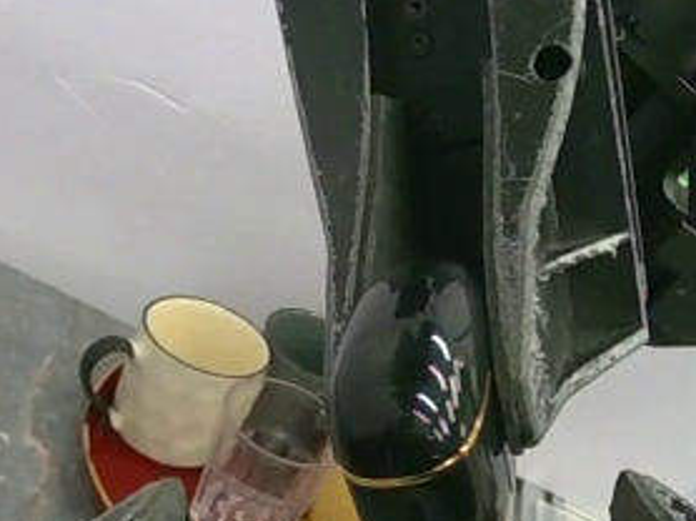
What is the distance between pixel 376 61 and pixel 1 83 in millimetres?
637

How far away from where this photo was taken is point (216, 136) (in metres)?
0.779

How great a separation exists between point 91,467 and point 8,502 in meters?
0.051

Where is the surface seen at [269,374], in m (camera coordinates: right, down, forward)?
(-0.052, 0.077, 0.657)

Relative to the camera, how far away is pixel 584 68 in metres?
0.214

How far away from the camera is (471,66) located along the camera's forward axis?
0.745 feet

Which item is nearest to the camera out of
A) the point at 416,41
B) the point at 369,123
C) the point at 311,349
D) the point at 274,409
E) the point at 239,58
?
the point at 369,123

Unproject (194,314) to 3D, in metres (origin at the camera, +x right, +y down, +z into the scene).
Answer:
(-0.104, 0.038, 0.675)

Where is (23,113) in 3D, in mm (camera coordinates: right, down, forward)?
(-251, -112, 798)

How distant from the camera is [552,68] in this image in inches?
7.85

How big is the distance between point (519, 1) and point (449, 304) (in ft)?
0.265

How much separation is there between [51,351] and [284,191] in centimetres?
21.4

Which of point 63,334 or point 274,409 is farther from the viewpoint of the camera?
point 63,334

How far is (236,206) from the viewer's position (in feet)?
2.613

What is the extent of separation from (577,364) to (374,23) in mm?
89

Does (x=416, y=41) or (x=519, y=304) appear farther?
(x=416, y=41)

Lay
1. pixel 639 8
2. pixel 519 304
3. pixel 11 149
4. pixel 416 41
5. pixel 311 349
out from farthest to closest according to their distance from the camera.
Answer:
pixel 11 149, pixel 311 349, pixel 639 8, pixel 416 41, pixel 519 304

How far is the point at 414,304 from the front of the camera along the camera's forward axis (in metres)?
0.152

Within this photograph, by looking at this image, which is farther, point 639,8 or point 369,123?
point 639,8

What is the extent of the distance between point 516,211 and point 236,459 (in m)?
0.456

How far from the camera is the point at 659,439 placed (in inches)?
32.36

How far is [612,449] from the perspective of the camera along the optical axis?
2.729ft

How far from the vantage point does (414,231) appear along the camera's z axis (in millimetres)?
222
